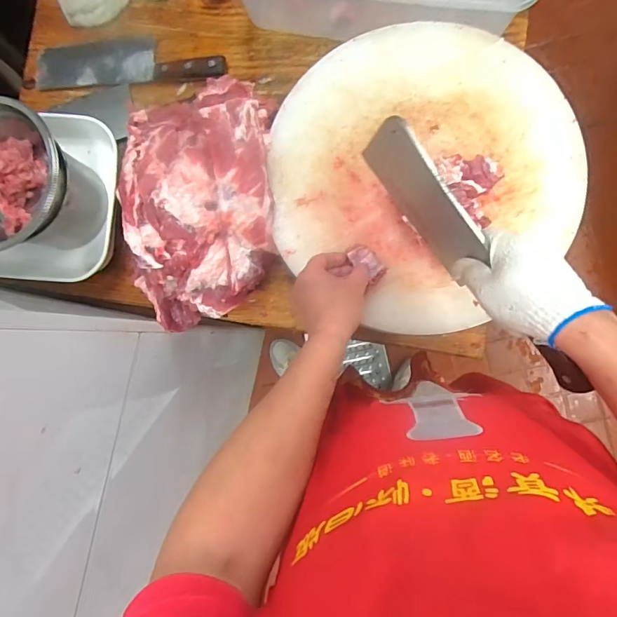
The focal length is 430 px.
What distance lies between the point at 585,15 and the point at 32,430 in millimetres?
2091

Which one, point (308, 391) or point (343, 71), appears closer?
point (308, 391)

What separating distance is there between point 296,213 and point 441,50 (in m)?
0.300

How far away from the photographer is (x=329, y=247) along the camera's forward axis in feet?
1.892

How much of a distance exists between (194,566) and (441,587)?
7.39 inches

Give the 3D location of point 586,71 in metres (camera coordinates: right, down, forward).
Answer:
(1.045, -0.889, 1.629)

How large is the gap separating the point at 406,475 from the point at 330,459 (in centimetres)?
11.0

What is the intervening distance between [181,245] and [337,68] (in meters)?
0.327

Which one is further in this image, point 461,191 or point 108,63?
point 108,63

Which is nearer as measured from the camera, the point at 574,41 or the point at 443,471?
the point at 443,471

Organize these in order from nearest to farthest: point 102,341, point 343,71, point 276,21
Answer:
point 102,341, point 343,71, point 276,21

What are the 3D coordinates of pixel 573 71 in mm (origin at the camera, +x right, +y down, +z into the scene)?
(1012, -902, 1652)

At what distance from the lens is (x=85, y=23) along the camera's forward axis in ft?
2.454

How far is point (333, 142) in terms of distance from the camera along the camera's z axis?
23.59 inches

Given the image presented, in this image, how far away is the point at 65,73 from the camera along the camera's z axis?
29.73 inches

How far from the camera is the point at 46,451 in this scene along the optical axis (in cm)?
43.6

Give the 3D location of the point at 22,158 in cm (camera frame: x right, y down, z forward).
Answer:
(-39.1, -20.6, 59.3)

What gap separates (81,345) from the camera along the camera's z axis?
0.454m

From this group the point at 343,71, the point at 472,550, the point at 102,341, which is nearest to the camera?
the point at 472,550

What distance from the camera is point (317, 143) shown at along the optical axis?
598 millimetres

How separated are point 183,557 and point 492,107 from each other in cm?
62.0

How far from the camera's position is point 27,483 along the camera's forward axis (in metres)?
0.416

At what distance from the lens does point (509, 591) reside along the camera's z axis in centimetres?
20.1
